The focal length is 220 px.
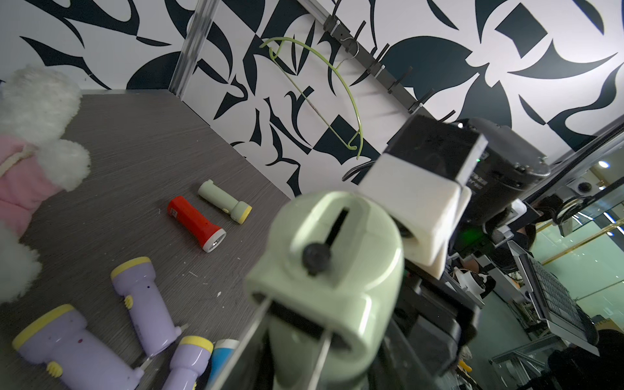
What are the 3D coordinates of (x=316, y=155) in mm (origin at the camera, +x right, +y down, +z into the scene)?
(-4, -103, 745)

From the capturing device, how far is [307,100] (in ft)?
2.251

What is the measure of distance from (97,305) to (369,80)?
2.310 ft

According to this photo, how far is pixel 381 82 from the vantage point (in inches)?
23.68

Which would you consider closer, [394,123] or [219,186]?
[219,186]

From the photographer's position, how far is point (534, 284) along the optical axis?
0.521 metres

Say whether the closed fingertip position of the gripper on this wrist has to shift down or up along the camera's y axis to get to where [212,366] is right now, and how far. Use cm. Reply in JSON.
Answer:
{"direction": "down", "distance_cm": 18.7}

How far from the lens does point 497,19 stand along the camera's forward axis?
0.521 m

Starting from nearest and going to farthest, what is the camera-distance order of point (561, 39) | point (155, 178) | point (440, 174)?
point (440, 174) < point (155, 178) < point (561, 39)

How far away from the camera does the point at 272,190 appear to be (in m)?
0.719

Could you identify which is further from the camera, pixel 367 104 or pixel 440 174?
pixel 367 104

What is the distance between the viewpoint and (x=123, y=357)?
275 mm

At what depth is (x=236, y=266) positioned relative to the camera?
1.507 ft

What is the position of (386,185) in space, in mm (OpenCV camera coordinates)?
(22, -1, 71)

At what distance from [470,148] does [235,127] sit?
808 mm

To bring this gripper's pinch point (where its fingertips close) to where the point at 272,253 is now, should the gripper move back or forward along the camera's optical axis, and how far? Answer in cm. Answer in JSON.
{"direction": "back", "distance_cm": 3.5}

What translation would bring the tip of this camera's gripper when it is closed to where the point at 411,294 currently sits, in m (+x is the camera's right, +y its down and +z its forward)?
(0.050, 0.003, 0.021)

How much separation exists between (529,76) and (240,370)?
79.6cm

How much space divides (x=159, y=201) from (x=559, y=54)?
0.960 m

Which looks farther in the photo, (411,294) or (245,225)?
(245,225)

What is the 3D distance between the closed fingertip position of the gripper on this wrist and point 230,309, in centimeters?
37.4

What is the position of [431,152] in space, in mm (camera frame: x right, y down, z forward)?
(37, -11, 72)

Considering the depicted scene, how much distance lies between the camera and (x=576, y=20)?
49.2 centimetres

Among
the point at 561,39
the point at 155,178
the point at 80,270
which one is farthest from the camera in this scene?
the point at 561,39

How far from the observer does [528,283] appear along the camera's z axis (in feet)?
1.682

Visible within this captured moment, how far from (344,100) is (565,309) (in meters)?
0.801

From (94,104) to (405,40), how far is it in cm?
76.6
